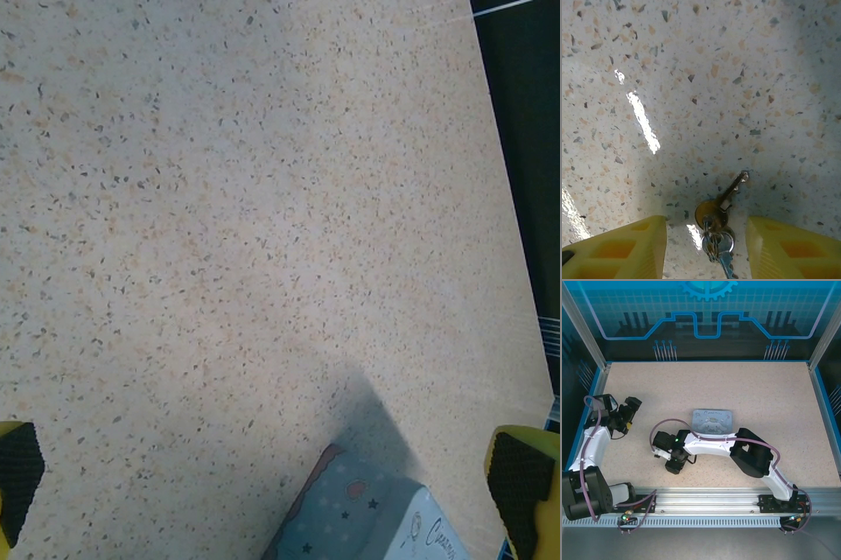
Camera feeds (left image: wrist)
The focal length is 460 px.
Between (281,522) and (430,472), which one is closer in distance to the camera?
(281,522)

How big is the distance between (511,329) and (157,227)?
570 millimetres

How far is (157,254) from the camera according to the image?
0.721 feet

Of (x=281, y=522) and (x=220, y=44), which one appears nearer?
(x=220, y=44)

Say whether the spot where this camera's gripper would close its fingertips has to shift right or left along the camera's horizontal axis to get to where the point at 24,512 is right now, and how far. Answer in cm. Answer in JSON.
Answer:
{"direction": "left", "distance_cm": 4.7}

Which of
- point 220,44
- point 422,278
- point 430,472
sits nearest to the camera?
point 220,44

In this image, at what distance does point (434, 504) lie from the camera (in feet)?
1.065

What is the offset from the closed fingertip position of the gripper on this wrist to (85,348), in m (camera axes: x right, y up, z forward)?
(-0.083, 0.003, 0.107)

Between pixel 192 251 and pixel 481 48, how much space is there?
1.327 ft

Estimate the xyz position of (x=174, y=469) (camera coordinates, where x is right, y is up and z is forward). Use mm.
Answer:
(-58, -105, 247)

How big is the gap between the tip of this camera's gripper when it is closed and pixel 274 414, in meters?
0.216

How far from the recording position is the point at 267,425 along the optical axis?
298mm

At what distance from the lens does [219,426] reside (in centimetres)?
26.6

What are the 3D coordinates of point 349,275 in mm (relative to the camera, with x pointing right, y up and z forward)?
(51, 3, 339)

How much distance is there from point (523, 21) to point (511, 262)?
0.283 metres

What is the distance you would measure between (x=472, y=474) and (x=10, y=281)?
2.043 feet

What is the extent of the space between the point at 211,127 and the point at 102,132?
60 millimetres

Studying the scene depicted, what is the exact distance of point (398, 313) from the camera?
401 millimetres

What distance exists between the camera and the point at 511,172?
56.8cm

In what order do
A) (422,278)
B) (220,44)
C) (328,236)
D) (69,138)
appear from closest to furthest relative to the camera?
(69,138)
(220,44)
(328,236)
(422,278)

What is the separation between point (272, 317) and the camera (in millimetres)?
286

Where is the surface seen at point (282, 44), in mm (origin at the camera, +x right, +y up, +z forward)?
(2, 135, 258)

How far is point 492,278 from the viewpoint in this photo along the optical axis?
55.6 cm

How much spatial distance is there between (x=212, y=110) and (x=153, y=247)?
0.254 feet

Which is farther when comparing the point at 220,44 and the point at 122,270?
the point at 220,44

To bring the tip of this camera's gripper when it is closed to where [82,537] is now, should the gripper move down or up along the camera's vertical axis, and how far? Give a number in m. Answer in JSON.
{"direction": "down", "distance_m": 0.090}

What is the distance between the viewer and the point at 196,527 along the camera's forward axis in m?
0.265
